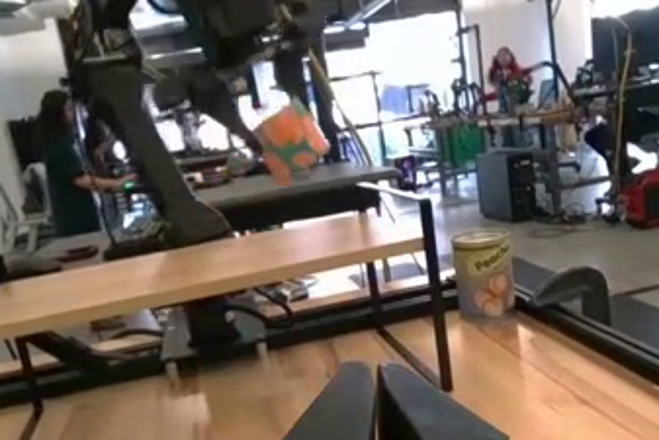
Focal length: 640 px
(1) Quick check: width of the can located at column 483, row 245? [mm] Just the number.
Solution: 63
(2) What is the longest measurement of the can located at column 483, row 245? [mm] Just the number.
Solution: 101
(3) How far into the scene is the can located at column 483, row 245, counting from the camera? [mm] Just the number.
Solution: 719
